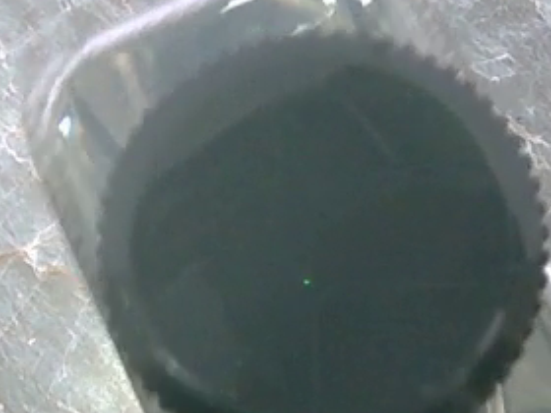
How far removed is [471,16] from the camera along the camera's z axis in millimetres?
255

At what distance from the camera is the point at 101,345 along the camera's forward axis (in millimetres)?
243

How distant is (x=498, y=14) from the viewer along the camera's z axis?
0.254 metres

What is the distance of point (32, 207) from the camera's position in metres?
0.258

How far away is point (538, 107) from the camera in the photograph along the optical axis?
9.60 inches

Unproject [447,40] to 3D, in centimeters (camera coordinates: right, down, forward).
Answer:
(5.6, -5.4, 25.4)

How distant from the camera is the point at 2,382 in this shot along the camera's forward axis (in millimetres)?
244

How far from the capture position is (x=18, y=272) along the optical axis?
253 mm

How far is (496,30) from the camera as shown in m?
0.253

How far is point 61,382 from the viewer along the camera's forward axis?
9.51 inches

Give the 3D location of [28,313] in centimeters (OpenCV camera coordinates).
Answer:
(-7.5, 3.4, 24.9)
